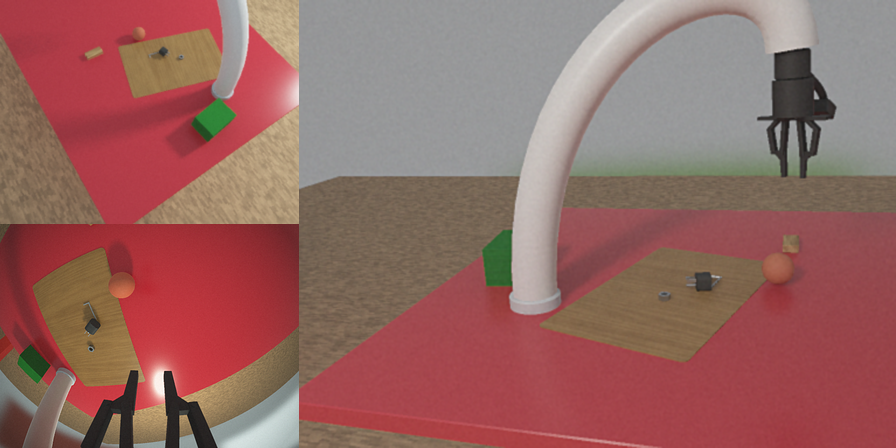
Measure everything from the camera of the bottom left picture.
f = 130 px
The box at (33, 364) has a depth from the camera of 331 millimeters.
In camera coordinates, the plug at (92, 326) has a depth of 291 millimeters.
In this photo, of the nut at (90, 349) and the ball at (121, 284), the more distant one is the nut.
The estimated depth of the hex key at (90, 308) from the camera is 294 millimeters.
